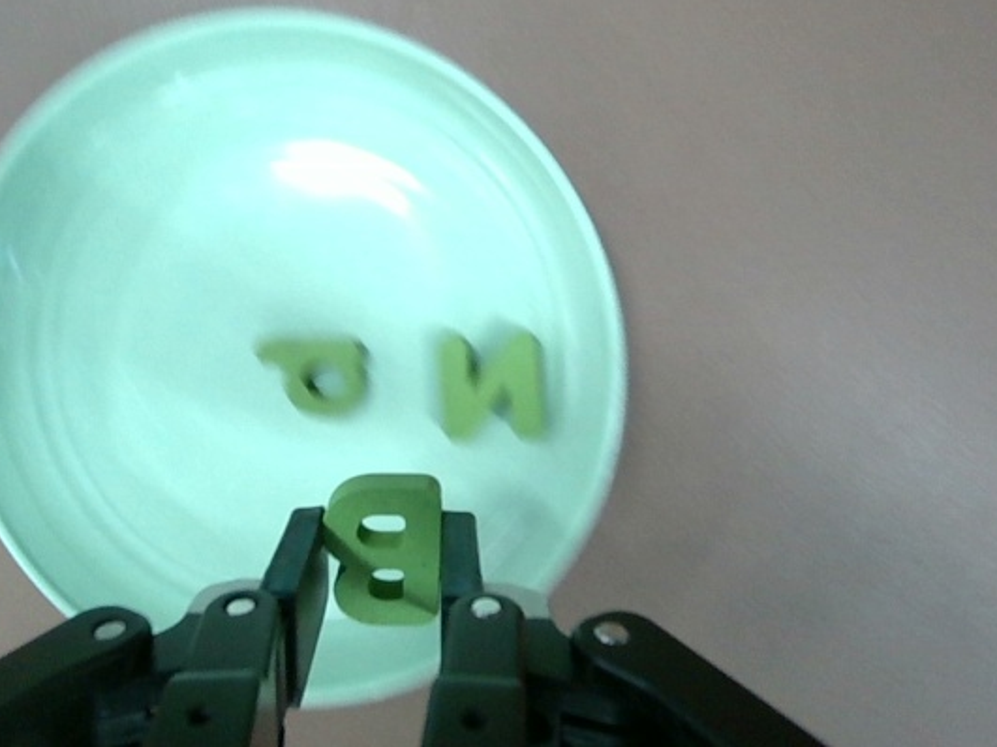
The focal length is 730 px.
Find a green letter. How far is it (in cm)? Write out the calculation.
Location: (406, 579)
Endpoints: (383, 475), (383, 624)
Size in the image = 624 - 475 = 149 px
Physical size ≈ 3.1 cm
Depth = focal length * physical size / size in the image = 730 * 3.1 / 149 = 15.2 cm
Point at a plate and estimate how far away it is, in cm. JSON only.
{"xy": [252, 182], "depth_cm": 22.2}
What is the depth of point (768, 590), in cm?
22.4
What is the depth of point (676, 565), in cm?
22.6
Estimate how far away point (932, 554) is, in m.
0.218
